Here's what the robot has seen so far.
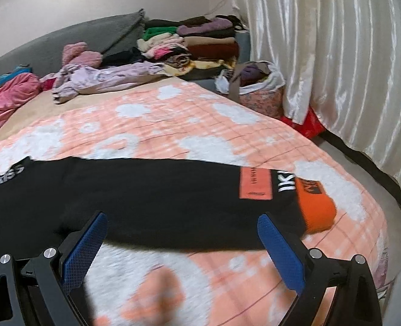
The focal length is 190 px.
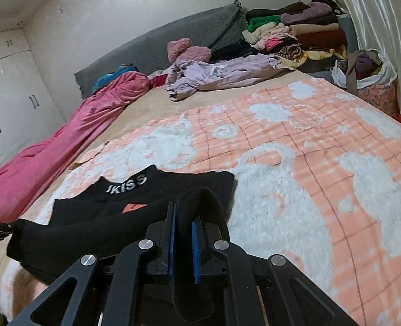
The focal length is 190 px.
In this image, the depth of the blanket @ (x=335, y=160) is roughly 22.7 centimeters.
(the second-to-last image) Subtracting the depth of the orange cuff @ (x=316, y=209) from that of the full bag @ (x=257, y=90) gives 108.8 centimeters.
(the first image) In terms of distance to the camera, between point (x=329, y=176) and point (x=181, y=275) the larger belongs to point (x=329, y=176).
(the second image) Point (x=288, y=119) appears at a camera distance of 36.7 centimeters.
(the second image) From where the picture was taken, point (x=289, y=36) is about 112.6 centimeters away.
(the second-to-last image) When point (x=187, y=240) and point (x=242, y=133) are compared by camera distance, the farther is point (x=242, y=133).
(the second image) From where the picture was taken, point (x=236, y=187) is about 26.5 centimeters away.
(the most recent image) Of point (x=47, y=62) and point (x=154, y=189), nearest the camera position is point (x=154, y=189).
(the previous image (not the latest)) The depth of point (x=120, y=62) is 147.6 centimeters.
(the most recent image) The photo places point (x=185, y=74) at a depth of 91.6 centimeters.
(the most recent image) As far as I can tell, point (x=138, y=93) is 144.6 centimeters from the camera.
